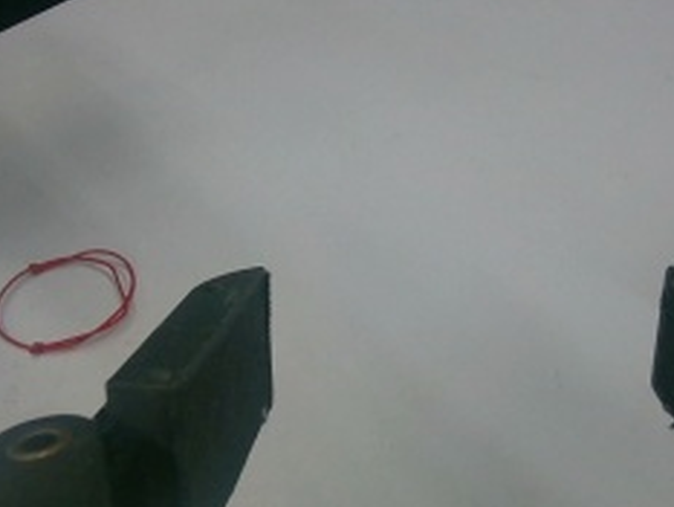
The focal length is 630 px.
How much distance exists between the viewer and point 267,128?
1.027 ft

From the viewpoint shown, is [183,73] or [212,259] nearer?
[212,259]

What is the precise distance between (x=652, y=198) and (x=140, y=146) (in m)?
0.238

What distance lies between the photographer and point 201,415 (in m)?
0.073

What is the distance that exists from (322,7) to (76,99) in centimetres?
14.6

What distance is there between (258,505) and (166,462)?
0.141 m

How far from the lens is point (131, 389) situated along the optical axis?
0.069 m

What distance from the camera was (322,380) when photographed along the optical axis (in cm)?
22.1

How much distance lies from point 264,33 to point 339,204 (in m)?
0.146

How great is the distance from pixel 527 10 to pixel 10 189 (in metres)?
0.282

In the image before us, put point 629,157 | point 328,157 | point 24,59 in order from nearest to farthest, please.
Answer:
point 629,157 < point 328,157 < point 24,59

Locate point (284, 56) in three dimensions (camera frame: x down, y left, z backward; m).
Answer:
(-0.107, 0.027, -0.349)

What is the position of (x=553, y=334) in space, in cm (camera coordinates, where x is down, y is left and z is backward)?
(2.9, -7.8, -21.6)

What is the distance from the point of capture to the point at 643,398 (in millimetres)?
196

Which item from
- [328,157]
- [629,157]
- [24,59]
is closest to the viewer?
[629,157]

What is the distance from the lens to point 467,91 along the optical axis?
0.308 meters

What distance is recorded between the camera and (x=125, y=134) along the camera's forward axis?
0.327m

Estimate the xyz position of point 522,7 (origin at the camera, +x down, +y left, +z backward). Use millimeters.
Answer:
(-138, -105, -348)

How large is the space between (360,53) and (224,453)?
295 mm

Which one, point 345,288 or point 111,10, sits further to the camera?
point 111,10

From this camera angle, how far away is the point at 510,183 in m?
0.265

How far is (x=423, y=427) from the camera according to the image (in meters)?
0.203

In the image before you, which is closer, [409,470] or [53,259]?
[409,470]
